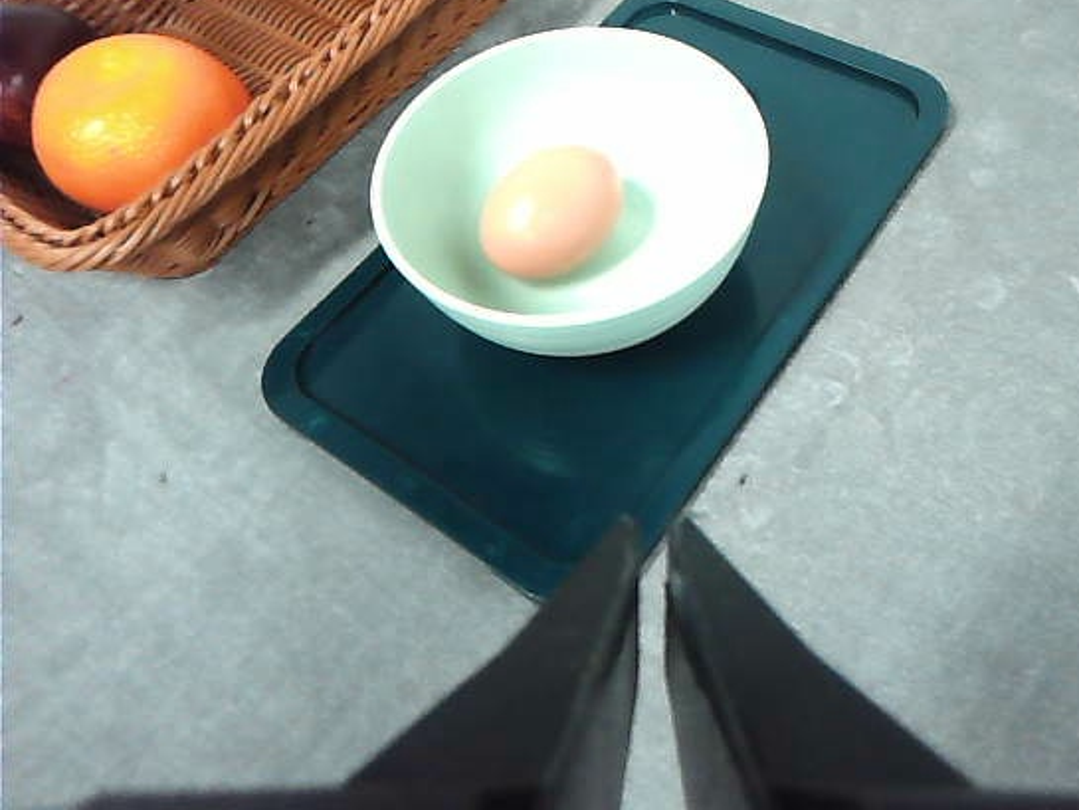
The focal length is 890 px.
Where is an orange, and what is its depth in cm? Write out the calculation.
Location: (129, 105)
Endpoints: (48, 174), (198, 47)
Span in pixels = √((198 - 48)² + (174 - 47)²) = 197 px
Real span ≈ 7.2 cm
Depth = focal length · real span / span in pixels = 890 · 7.2 / 197 = 32.5 cm
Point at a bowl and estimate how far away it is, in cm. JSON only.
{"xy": [640, 98], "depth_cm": 34.2}
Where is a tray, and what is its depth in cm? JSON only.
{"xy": [517, 452], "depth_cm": 31.1}
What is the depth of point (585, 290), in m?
0.340
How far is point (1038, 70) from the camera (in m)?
0.389
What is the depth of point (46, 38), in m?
0.360
